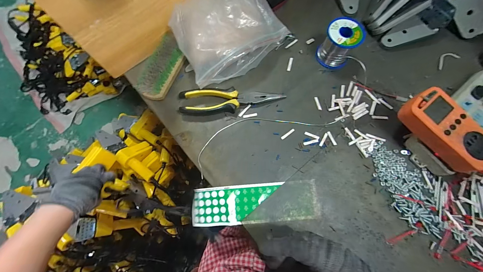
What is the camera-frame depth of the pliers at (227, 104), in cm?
37.8
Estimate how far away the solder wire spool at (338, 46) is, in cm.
39.4
